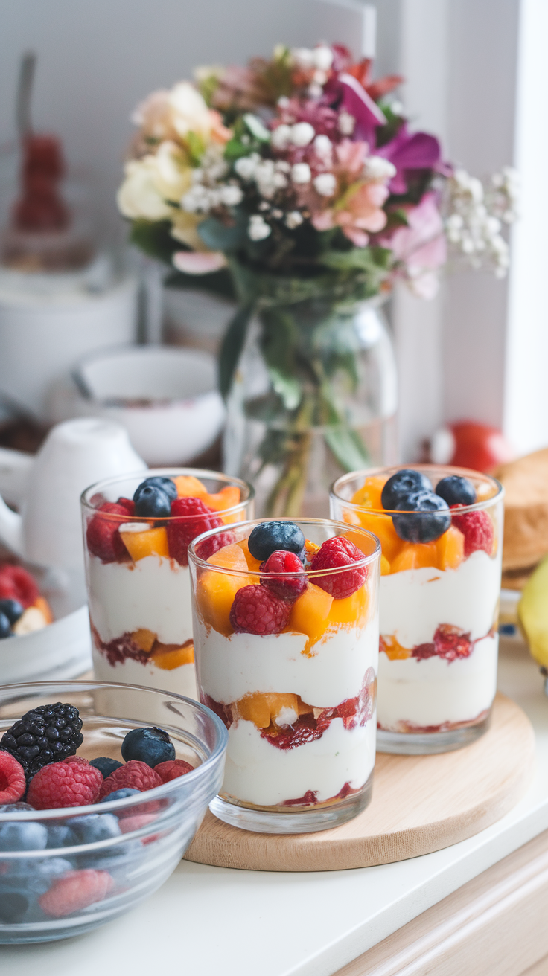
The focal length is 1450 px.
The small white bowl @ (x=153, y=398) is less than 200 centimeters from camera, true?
Yes.
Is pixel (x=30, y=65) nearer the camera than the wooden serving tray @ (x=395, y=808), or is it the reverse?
The wooden serving tray @ (x=395, y=808), I think.
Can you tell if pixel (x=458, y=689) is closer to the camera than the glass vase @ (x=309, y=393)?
Yes.
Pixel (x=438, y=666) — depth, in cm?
About 64 centimeters from the camera.
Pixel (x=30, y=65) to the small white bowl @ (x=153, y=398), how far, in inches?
Approximately 14 inches.
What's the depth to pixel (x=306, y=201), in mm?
Around 770 millimeters.
